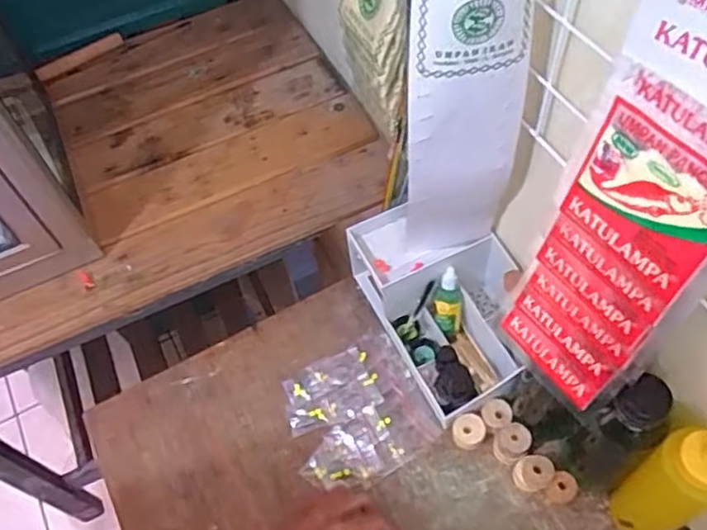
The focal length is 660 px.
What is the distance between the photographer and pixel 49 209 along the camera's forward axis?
699mm

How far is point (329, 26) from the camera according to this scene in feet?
4.32

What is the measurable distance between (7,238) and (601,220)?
1.958ft

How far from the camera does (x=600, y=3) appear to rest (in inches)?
17.34

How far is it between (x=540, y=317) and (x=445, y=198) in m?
0.15

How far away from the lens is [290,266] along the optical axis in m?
0.89

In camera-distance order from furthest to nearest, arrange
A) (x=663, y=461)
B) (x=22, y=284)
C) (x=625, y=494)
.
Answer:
1. (x=22, y=284)
2. (x=625, y=494)
3. (x=663, y=461)

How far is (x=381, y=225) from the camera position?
2.502 feet

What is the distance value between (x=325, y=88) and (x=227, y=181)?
0.631 feet

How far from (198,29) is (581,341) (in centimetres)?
72.0

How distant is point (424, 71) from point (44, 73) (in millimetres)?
682

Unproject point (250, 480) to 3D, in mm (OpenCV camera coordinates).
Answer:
(-111, 231, 704)

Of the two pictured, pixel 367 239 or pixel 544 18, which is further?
pixel 367 239

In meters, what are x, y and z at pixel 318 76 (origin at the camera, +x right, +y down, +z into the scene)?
(-0.048, -0.259, 0.898)

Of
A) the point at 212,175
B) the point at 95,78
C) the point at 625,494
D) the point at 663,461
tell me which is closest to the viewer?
the point at 663,461

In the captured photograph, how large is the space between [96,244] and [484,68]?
49.2 cm

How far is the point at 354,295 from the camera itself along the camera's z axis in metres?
0.80

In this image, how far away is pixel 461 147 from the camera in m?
0.55

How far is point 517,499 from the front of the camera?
2.195 ft

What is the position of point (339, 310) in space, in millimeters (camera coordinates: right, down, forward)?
(-17, 55, 790)

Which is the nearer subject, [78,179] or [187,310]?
[78,179]

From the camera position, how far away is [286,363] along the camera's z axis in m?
0.76

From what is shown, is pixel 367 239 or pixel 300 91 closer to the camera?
pixel 367 239
